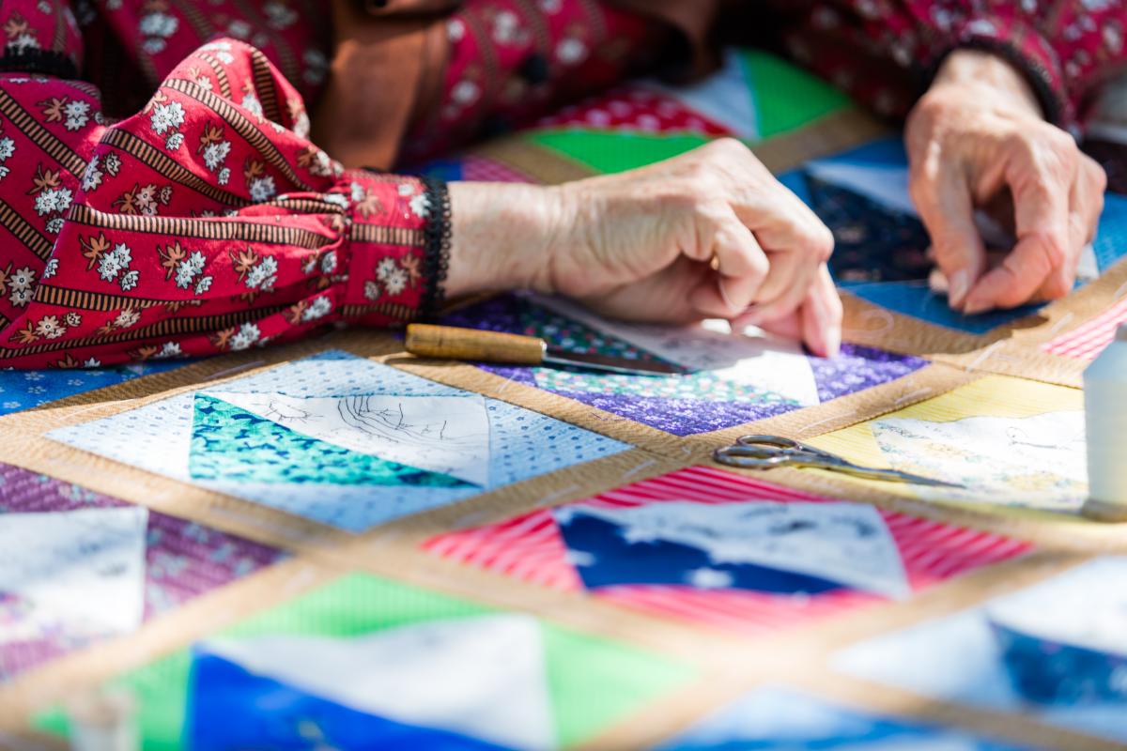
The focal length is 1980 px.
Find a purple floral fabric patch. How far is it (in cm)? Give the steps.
Position in the image: (666, 393)
Opposite edges: (443, 322), (923, 366)
Size in the image = sqrt((923 - 443)^2 + (366 - 322)^2) = 482 px
Actual size: about 21.2 cm
Depth = focal length * actual size / size in the image = 1980 * 21.2 / 482 = 87.1 cm
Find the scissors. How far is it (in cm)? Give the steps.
Position in the image: (807, 458)
Opposite edges: (717, 450), (963, 485)
Size in the image = sqrt((963 - 717)^2 + (485 - 450)^2) = 248 px
Actual size: about 9.8 cm
Depth = focal length * actual size / size in the image = 1980 * 9.8 / 248 = 78.2 cm
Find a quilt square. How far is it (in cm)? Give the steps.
Position in the image: (727, 552)
Opposite edges: (429, 543), (1029, 547)
Size in the image = sqrt((1029 - 429)^2 + (547 - 543)^2) = 600 px
Actual size: about 21.4 cm
Depth = focal length * actual size / size in the image = 1980 * 21.4 / 600 = 70.6 cm
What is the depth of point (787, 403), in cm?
85.7
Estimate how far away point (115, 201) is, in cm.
83.8
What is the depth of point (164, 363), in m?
0.872
